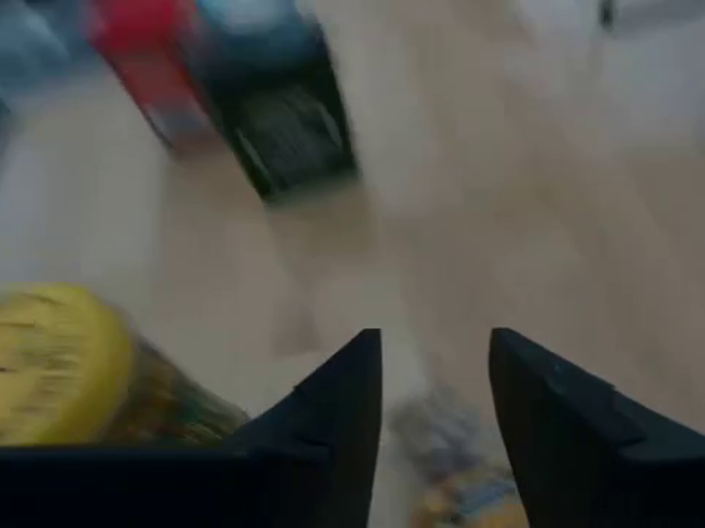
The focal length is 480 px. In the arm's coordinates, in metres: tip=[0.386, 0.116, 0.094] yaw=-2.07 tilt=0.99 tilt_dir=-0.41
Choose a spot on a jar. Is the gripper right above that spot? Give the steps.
Jar: at (431, 431)
Spot straight below the gripper: (453, 461)
Error right in the picture ≈ -0.008 m
Error up in the picture ≈ 0.011 m
Picture right, in the arm's axes = (cos(yaw), sin(yaw)) = (cos(-2.07), sin(-2.07)) = (-0.479, -0.878)
Picture up, in the arm's axes = (-sin(yaw), cos(yaw)) = (0.878, -0.479)
Move = error right × picture right + error up × picture up = -0.008 × (-0.479, -0.878) + 0.011 × (0.878, -0.479) = (0.013, 0.002) m
Goal = tip + move = (0.386, 0.116) + (0.013, 0.002) = (0.399, 0.118) m
Length of the move = √(0.013² + 0.002²) = 0.013 m
Lined up (within 0.02 m)? 0.013 < 0.02, so yes
